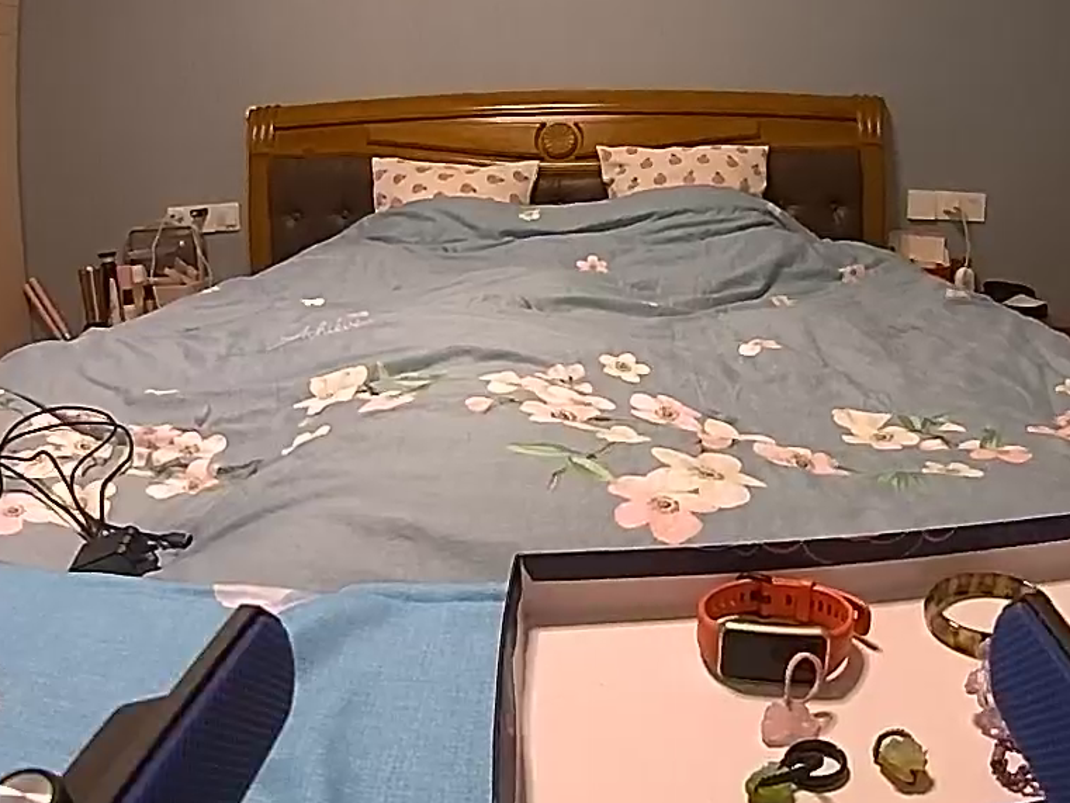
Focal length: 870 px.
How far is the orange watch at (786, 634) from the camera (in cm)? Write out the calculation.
True size ~ 6.3 cm
Edges: (696, 626), (853, 640)
Apparent size = sqrt((853 - 696)**2 + (640 - 626)**2) = 158 px
Depth = focal length * true size / apparent size = 870 * 6.3 / 158 = 34.7 cm
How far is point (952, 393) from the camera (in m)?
1.06
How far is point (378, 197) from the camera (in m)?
2.20
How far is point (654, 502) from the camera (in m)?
0.62
